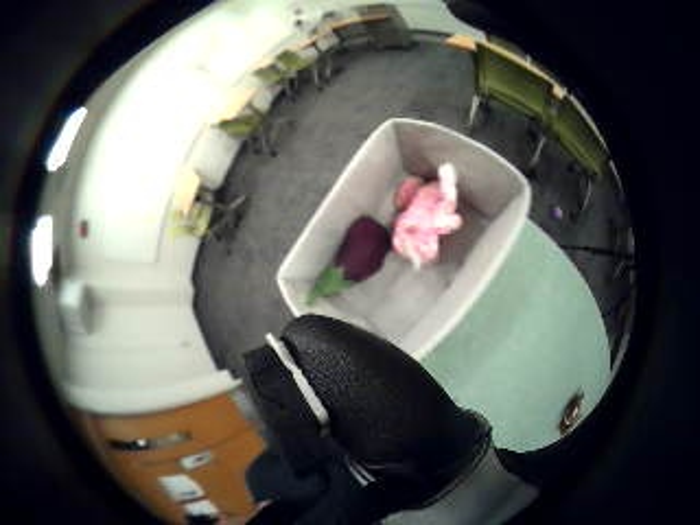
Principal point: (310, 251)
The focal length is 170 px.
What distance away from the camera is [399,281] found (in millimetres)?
307

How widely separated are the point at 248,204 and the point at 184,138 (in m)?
1.328

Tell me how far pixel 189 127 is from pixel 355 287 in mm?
2699

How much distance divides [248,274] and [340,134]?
1.740m

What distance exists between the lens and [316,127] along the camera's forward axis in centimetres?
154.2

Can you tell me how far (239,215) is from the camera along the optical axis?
6.795ft

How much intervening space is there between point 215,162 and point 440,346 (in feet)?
9.551

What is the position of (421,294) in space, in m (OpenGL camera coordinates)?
(0.210, -0.082, -0.283)

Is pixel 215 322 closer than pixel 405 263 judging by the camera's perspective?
No

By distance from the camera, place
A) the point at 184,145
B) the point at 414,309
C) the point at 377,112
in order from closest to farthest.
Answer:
the point at 414,309
the point at 377,112
the point at 184,145

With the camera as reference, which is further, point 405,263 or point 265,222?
point 265,222

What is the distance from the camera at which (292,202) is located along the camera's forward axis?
5.188 feet

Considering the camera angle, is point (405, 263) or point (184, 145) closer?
point (405, 263)

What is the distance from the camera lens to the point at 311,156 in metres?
1.521

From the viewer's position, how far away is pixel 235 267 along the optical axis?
6.626 ft

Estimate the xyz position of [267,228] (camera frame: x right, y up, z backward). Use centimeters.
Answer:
(-44.9, 23.8, -173.1)

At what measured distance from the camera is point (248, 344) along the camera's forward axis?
177.3 centimetres

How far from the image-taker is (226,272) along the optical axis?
2.129 metres

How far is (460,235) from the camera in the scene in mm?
252

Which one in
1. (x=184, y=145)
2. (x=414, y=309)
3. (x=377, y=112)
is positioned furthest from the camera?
(x=184, y=145)

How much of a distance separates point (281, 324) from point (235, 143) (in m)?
2.550

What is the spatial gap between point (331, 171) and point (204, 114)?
6.428 feet

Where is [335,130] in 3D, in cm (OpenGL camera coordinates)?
(23.6, 116.7, -140.1)
